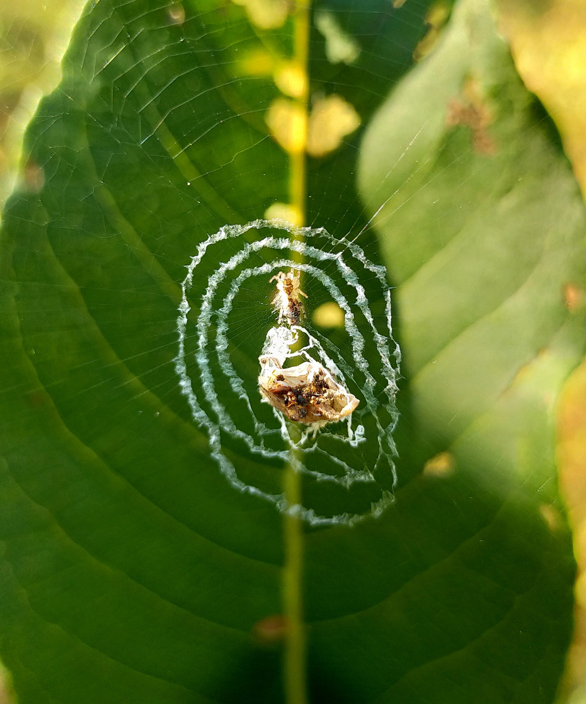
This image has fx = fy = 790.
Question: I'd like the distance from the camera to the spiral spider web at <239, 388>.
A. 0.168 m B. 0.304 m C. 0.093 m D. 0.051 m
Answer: C.

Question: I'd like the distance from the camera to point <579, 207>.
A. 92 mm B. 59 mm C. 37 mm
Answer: A.

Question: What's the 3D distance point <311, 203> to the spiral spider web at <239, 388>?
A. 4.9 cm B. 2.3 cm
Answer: B.

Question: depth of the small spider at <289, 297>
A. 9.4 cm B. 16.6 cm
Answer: A.

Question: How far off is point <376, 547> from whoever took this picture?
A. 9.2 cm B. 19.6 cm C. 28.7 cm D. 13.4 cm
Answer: A.

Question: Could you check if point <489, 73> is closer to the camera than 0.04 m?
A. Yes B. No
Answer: B.

